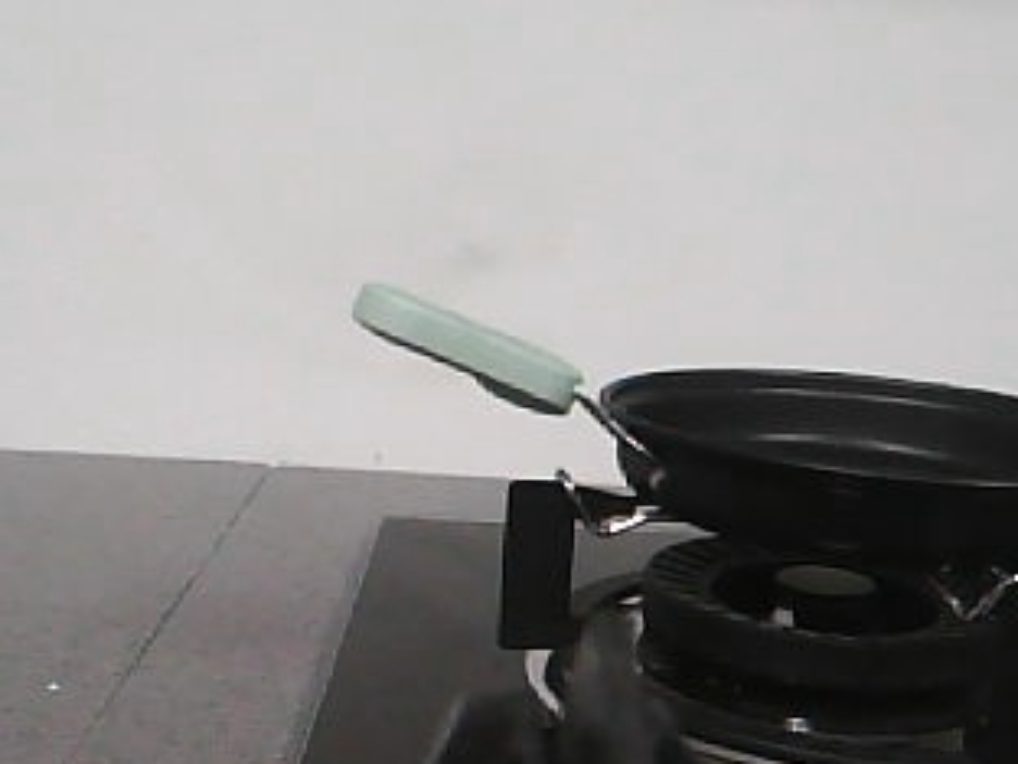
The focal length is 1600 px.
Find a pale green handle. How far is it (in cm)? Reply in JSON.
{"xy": [526, 373], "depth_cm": 42.5}
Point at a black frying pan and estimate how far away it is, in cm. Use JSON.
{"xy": [934, 452], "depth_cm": 52.9}
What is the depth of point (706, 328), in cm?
73.7
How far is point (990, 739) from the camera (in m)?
0.408
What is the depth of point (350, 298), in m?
0.728
